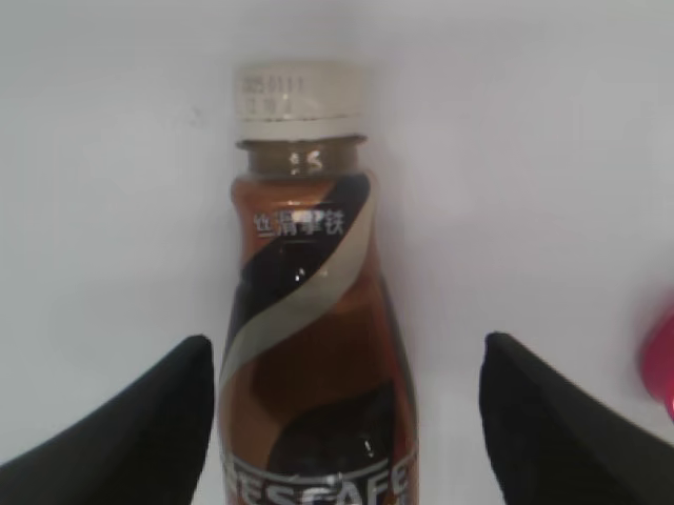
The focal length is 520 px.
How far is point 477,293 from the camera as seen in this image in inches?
6.49

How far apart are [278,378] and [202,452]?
0.072 ft

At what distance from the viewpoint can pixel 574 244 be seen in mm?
158

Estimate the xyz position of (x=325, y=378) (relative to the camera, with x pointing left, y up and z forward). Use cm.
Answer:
(0.3, -3.3, 11.9)

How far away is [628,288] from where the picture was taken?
16.2 centimetres

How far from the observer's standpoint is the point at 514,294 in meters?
0.16

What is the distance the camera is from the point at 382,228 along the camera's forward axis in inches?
6.29

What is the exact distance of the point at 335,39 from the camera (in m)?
0.14

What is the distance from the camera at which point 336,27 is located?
0.14 meters

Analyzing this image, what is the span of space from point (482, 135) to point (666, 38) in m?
0.05

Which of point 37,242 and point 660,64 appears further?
point 37,242

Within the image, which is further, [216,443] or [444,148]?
[216,443]

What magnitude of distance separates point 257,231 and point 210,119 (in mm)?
51

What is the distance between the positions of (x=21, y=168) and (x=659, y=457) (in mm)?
173

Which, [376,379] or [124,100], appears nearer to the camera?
[376,379]

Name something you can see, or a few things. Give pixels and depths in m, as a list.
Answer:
- tabletop (527, 158): 0.151 m
- coffee bottle (311, 346): 0.118 m

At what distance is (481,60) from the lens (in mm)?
143

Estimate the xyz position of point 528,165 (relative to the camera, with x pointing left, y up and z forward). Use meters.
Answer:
(-0.056, 0.020, 0.152)
